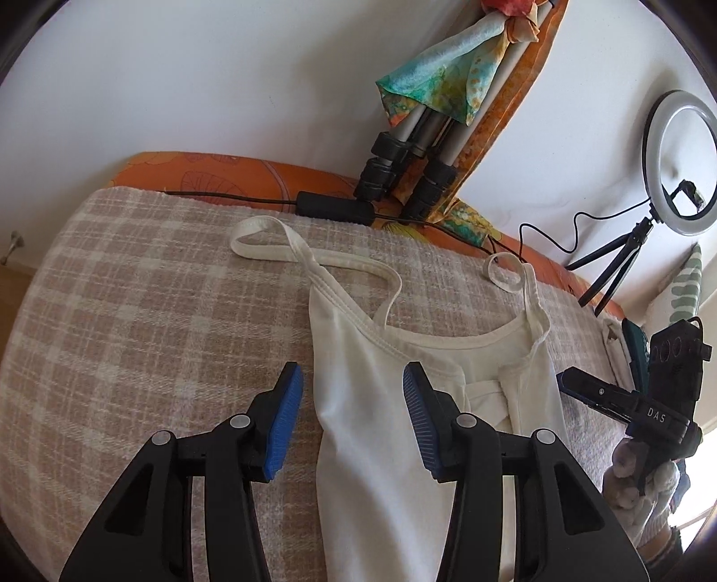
checked bed position in the image: (135,336)
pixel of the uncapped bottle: no uncapped bottle in view
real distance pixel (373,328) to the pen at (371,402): no pen visible
pixel (383,485) distance to camera: 0.108 metres
